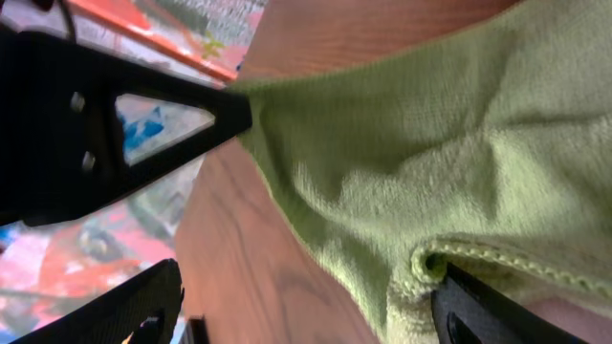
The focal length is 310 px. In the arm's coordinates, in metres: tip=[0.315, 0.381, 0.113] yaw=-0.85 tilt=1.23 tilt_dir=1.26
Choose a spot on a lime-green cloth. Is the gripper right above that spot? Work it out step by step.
Lime-green cloth: at (432, 151)
Where the gripper would land: (498, 308)
Gap right in the picture ≈ 0.002 m
Gap up in the picture ≈ 0.081 m
Picture right, in the arm's axes = (cos(yaw), sin(yaw)) = (cos(-0.85), sin(-0.85)) = (0.660, -0.751)
Picture up, in the arm's axes = (-sin(yaw), cos(yaw)) = (0.751, 0.660)
Move = gap right * picture right + gap up * picture up = 0.002 * (0.660, -0.751) + 0.081 * (0.751, 0.660) = (0.062, 0.052) m
New position = tip + move = (0.315, 0.381) + (0.062, 0.052) = (0.377, 0.433) m
Length of the move = sqrt(0.062^2 + 0.052^2) = 0.081 m
Lined up (within 0.02 m)? 0.081 >= 0.02, so no
